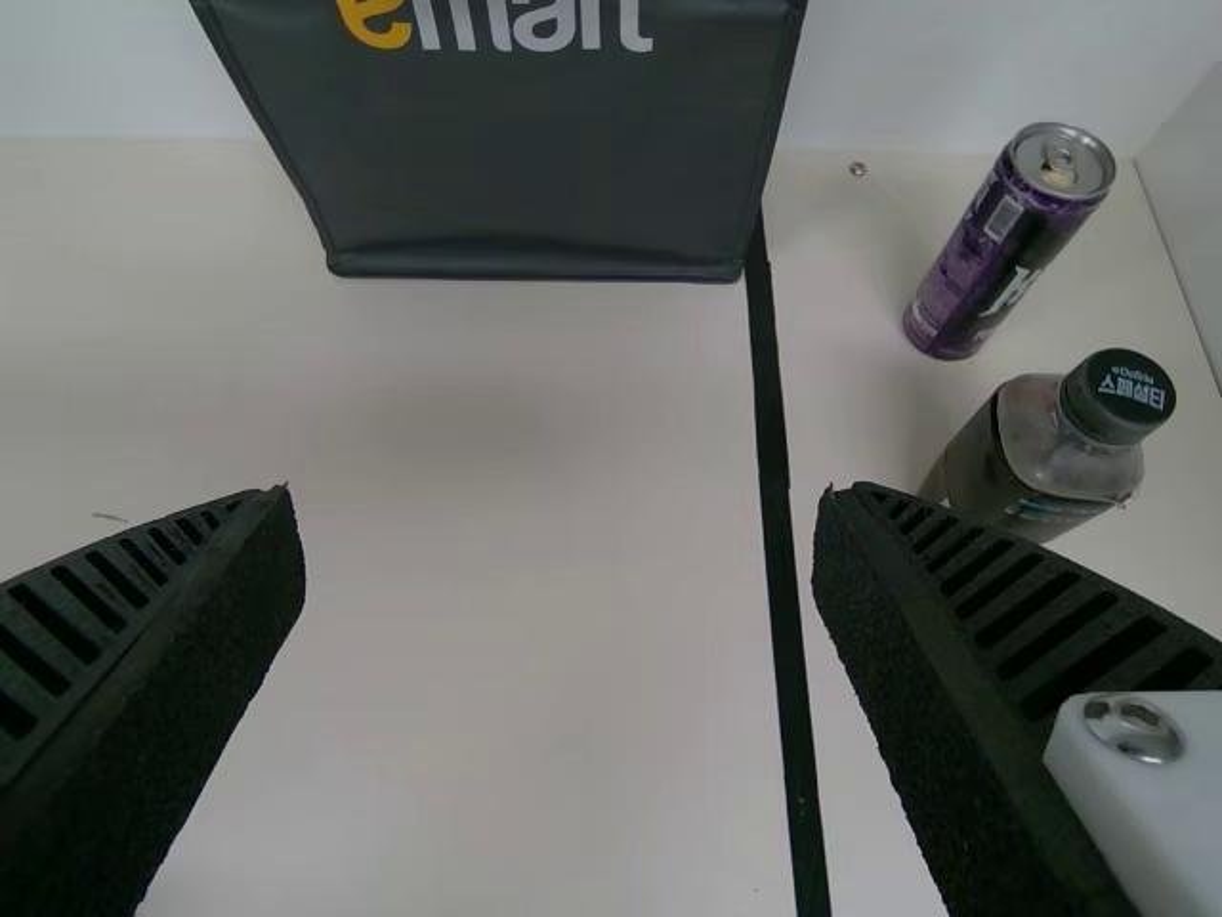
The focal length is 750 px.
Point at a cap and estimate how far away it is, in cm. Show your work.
Position in the image: (1117, 396)
Edge pixels: (1083, 432), (1153, 361)
Size in pixels = √((1153 - 1083)² + (432 - 361)²) = 100 px
True size ≈ 4.3 cm
Distance = focal length × true size / size in pixels = 750 × 4.3 / 100 = 32.2 cm
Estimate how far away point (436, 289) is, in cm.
53.0
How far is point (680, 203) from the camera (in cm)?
47.0
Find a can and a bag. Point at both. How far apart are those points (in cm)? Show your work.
Can: pixel (1051, 180), depth ≈ 38.5 cm
Bag: pixel (455, 138), depth ≈ 42.4 cm
Gap across the image ≈ 31.9 cm
Depth gap = 42.4 - 38.5 = 3.9 cm
Total distance = √(gap across the image² + depth gap²) = √(31.9² + 3.9²) = 32.1 cm
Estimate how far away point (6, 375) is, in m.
0.494
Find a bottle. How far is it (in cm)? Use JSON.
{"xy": [1045, 457], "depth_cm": 34.1}
